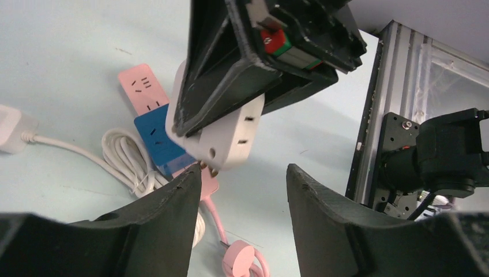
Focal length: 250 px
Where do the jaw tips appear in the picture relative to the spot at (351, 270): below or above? The jaw tips appear above the spot at (351, 270) in the picture.
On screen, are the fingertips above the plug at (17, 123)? No.
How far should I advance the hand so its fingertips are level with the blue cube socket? Around 6.8 cm to go.
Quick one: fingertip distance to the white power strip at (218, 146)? 2.5 cm.
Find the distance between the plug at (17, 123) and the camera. The depth is 28.7 cm.
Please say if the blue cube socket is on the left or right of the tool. Left for the blue cube socket.
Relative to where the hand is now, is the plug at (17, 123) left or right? My answer: left.
